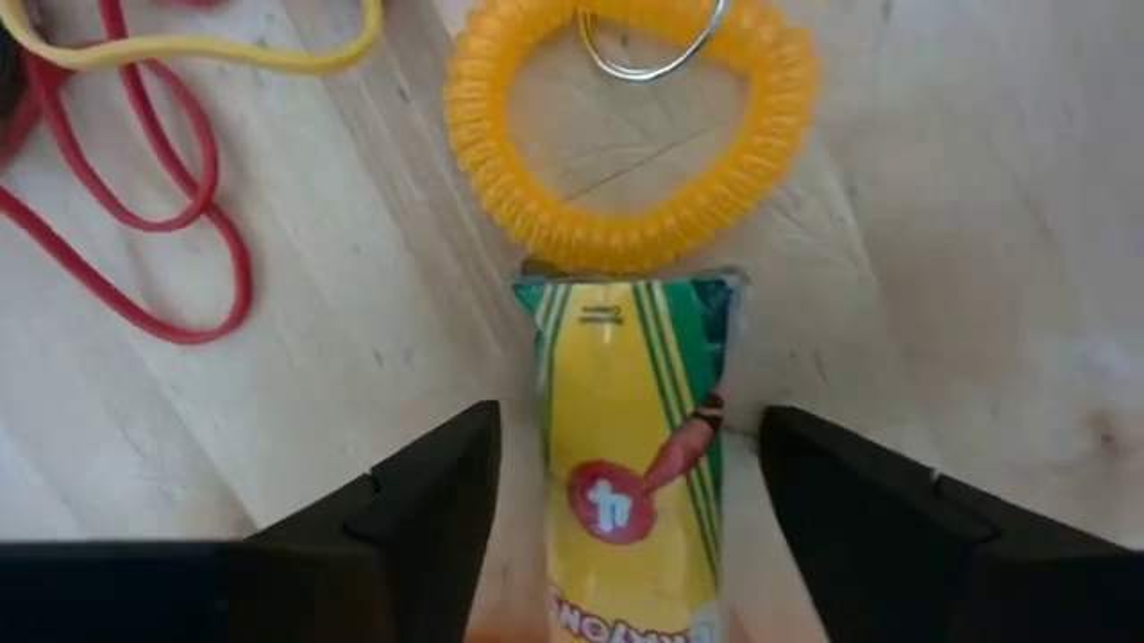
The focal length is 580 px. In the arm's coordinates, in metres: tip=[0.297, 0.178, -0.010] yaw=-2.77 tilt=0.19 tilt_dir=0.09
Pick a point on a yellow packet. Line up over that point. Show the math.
Yellow packet: at (630, 333)
Where the gripper would land: (631, 423)
Offset right in the image ≈ 0.002 m
Offset up in the image ≈ 0.027 m
Image right, in the arm's axes = (cos(yaw), sin(yaw)) = (cos(-2.77), sin(-2.77)) = (-0.932, -0.363)
Image up, in the arm's axes = (-sin(yaw), cos(yaw)) = (0.363, -0.932)
Move = offset right × image right + offset up × image up = 0.002 × (-0.932, -0.363) + 0.027 × (0.363, -0.932) = (0.008, -0.026) m
Goal = tip + move = (0.297, 0.178) + (0.008, -0.026) = (0.305, 0.152) m
Distance to move = √(0.008² + (-0.026)²) = 0.027 m
Lined up before moving (within 0.02 m)? 0.027 ≥ 0.02, so no
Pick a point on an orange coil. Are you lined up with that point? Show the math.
Orange coil: at (594, 242)
Where the gripper would land: (631, 423)
Offset right in the image ≈ -0.005 m
Offset up in the image ≈ 0.037 m
Image right, in the arm's axes = (cos(yaw), sin(yaw)) = (cos(-2.77), sin(-2.77)) = (-0.932, -0.363)
Image up, in the arm's axes = (-sin(yaw), cos(yaw)) = (0.363, -0.932)
Move = offset right × image right + offset up × image up = -0.005 × (-0.932, -0.363) + 0.037 × (0.363, -0.932) = (0.018, -0.033) m
Goal = tip + move = (0.297, 0.178) + (0.018, -0.033) = (0.315, 0.145) m
Distance to move = √(0.018² + (-0.033)²) = 0.038 m
Lined up (within 0.02 m)? 0.038 ≥ 0.02, so no
